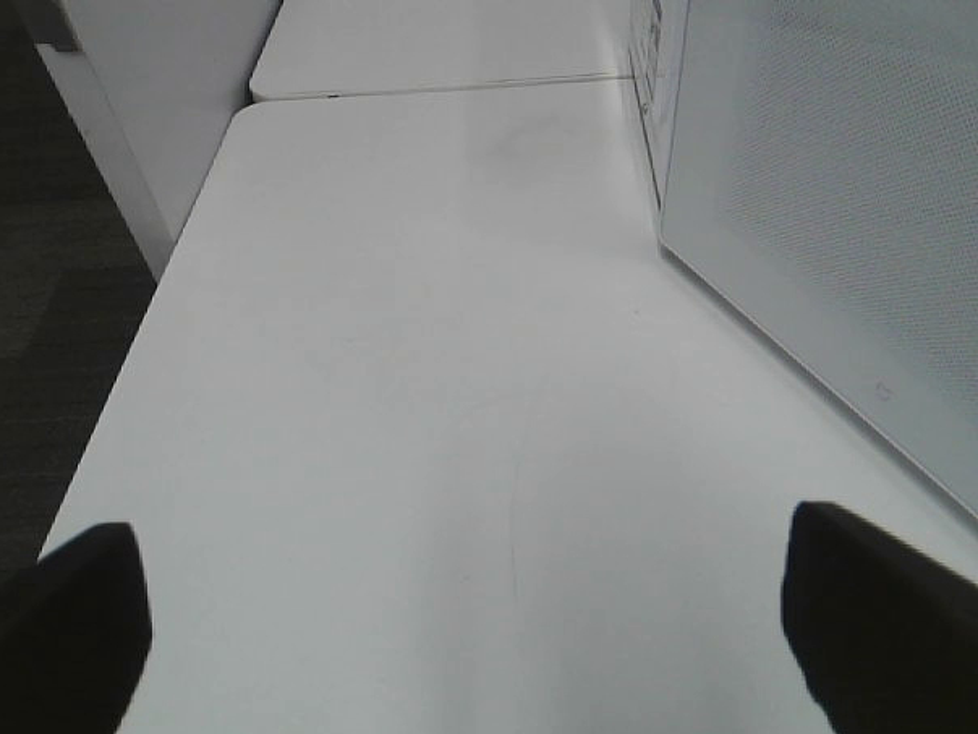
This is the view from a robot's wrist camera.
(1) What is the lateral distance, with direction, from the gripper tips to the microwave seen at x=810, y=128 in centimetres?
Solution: 17 to the right
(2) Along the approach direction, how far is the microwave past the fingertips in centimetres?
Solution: 28
